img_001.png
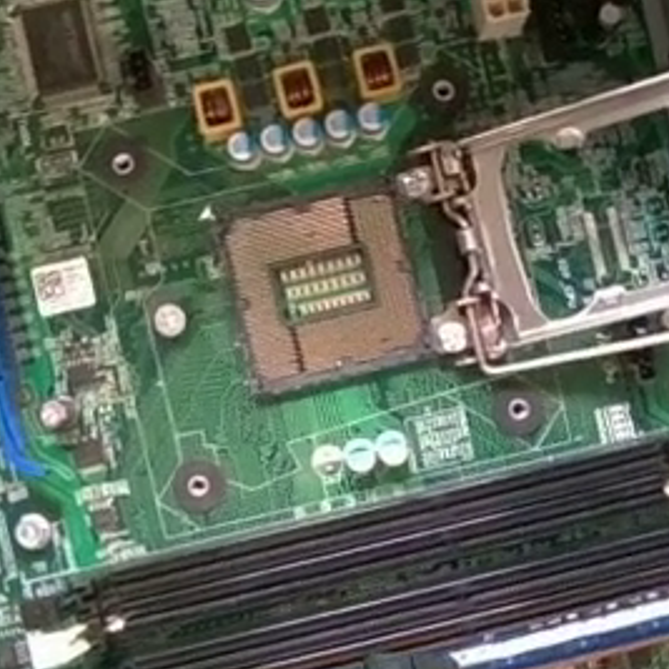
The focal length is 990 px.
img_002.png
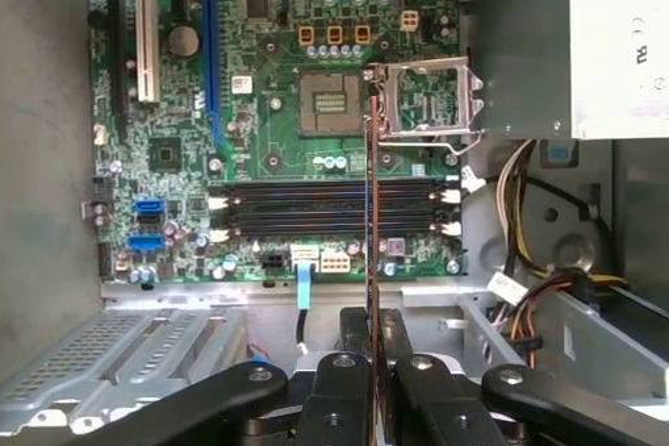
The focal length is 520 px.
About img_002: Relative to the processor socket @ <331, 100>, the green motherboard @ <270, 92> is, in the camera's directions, 1.6 inches left, 0.2 inches up and 0.0 inches forward.
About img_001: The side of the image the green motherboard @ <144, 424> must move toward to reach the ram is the right.
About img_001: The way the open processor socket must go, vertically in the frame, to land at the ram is down.
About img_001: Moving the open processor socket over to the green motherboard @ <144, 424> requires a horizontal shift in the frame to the left.
